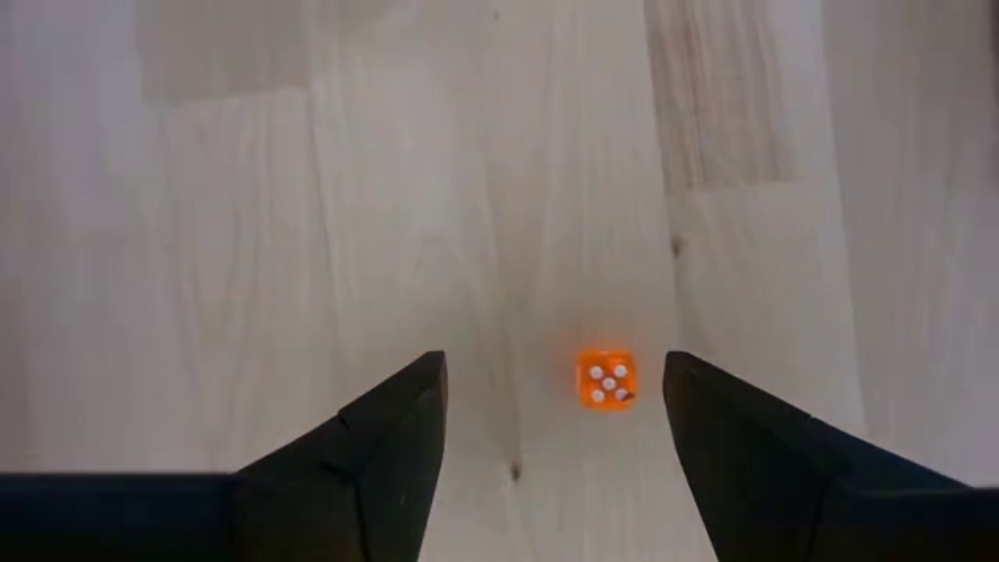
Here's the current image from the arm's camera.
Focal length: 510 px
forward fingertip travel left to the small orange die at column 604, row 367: 2.5 centimetres
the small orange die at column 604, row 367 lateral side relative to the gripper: right
